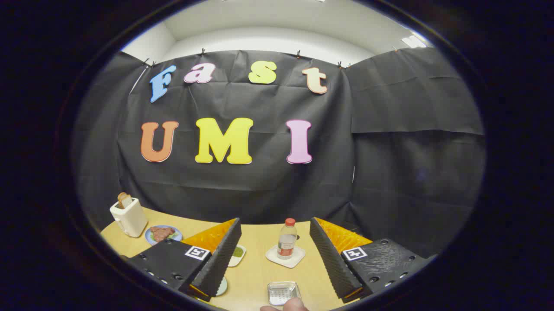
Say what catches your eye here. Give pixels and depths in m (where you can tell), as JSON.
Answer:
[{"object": "cream toaster", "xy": [129, 217]}, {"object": "wooden table", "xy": [259, 276]}, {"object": "small perforated metal tray", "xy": [283, 293]}, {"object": "clear bottle", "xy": [287, 239]}, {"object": "blue plate", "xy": [148, 233]}, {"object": "white square coaster", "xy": [285, 258], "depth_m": 0.372}]

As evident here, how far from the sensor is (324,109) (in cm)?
81.2

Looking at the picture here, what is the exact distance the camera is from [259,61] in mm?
729

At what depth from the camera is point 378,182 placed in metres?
0.673

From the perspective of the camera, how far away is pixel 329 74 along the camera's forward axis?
870mm

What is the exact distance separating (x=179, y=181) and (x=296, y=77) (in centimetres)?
106.1

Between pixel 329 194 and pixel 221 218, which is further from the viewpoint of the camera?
pixel 329 194

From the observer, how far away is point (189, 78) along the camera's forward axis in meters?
0.599

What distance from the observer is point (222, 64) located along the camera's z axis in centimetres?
66.1

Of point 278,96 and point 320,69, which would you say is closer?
point 278,96

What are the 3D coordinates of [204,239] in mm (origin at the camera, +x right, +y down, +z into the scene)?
(-64, 78, 82)

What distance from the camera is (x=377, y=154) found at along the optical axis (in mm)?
703

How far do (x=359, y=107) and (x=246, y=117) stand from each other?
77.3 cm

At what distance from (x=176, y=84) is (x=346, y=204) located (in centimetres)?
150.2

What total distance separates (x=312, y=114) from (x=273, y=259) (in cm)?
88.2

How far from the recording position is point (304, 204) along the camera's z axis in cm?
81.9

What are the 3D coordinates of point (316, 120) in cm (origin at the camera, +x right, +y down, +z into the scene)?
(21.7, -26.4, 80.4)

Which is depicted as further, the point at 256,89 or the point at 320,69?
the point at 320,69
